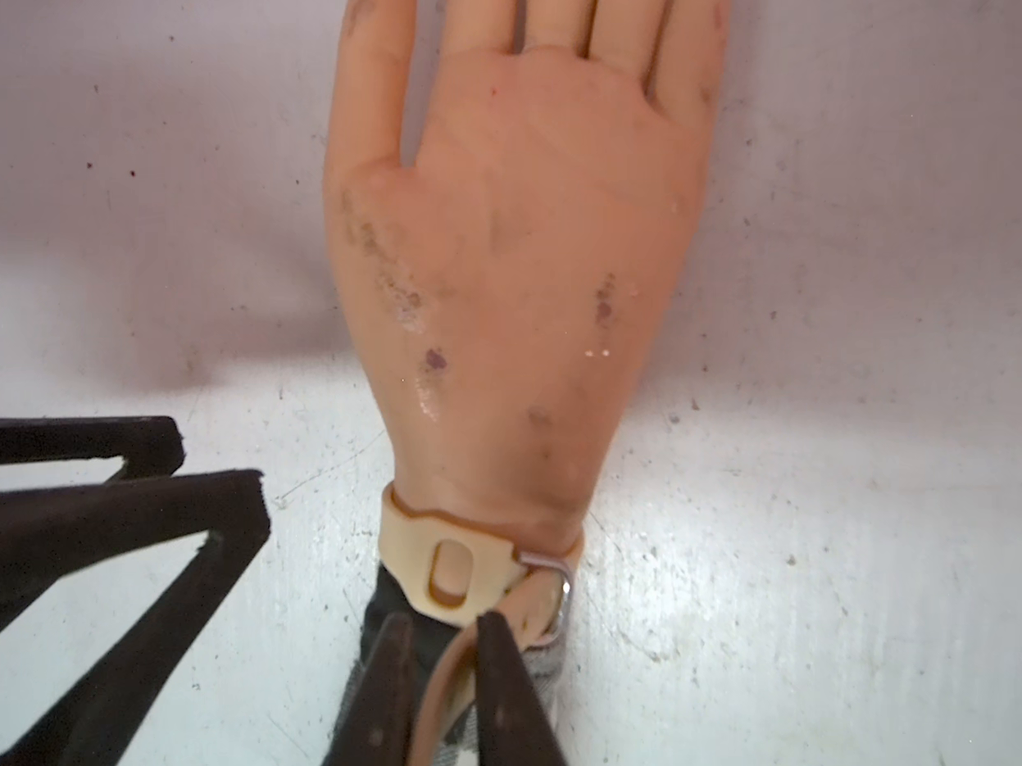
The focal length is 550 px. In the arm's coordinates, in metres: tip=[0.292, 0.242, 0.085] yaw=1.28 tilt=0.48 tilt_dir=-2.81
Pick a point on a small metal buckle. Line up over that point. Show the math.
Small metal buckle: pixel (537, 561)
Going straight down, the gripper lands at: (501, 562)
Gap right in the picture ≈ 0.007 m
Gap up in the picture ≈ -0.001 m
Picture right, in the arm's axes = (cos(yaw), sin(yaw)) = (cos(1.28), sin(1.28)) = (0.287, 0.958)
Picture up, in the arm's axes = (-sin(yaw), cos(yaw)) = (-0.958, 0.287)
Move = gap right * picture right + gap up * picture up = 0.007 * (0.287, 0.958) + (-0.001) * (-0.958, 0.287) = (0.003, 0.006) m
Goal = tip + move = (0.292, 0.242) + (0.003, 0.006) = (0.295, 0.248) m
Distance to move = sqrt(0.003^2 + 0.006^2) = 0.007 m
Lined up before the move (within 0.02 m)? 0.007 < 0.02, so yes
